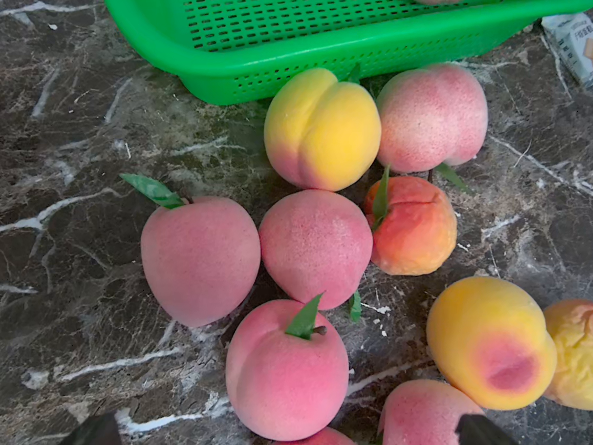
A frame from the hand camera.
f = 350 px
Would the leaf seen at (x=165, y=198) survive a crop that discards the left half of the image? no
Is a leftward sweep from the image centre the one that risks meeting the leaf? yes
